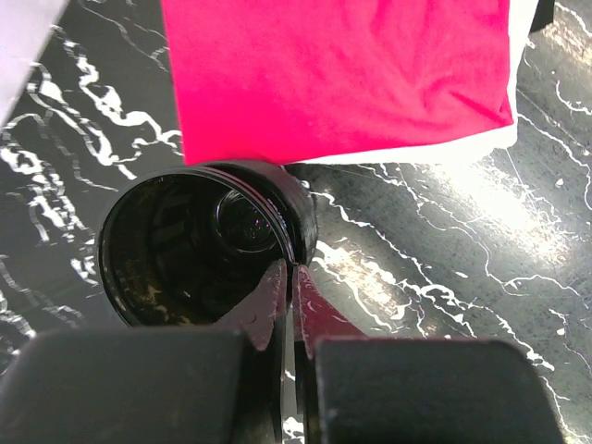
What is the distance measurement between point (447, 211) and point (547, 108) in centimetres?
10.4

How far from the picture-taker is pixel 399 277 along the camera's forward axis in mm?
313

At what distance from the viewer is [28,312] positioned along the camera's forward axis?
0.383 m

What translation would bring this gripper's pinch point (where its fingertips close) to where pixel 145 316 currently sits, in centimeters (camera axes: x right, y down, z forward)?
(-7.2, 2.5, 2.5)

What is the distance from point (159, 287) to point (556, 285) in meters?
0.304

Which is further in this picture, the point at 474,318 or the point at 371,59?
the point at 474,318

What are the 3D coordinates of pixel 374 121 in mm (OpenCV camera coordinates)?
(51, -69, 238)

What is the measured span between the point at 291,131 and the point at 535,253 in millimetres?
221

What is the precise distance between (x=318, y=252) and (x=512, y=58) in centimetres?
20.7

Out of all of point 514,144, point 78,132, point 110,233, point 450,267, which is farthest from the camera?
point 78,132

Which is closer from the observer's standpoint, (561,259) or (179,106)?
(179,106)

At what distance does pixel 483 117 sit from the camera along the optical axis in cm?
23.7

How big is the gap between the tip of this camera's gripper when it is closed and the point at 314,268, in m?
0.174

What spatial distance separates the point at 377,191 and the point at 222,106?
0.462 ft

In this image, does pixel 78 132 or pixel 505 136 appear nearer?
pixel 505 136

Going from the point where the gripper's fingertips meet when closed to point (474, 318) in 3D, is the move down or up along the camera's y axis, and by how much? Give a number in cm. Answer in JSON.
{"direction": "down", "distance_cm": 6.1}

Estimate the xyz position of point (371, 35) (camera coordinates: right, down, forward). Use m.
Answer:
(0.046, -0.118, 0.223)

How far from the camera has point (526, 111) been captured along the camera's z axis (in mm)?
271

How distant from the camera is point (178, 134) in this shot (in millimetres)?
317

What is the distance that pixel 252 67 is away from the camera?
236 mm

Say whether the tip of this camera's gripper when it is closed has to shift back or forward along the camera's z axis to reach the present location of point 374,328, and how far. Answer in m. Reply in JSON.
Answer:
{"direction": "back", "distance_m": 0.069}

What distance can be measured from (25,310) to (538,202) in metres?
0.506

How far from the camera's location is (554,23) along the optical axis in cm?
25.7

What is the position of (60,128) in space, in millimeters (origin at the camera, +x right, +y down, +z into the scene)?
(-222, -91, 334)

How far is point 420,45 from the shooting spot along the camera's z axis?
0.222 metres

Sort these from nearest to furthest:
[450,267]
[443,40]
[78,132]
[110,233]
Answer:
[110,233] → [443,40] → [450,267] → [78,132]

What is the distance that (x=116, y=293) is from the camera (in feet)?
0.543
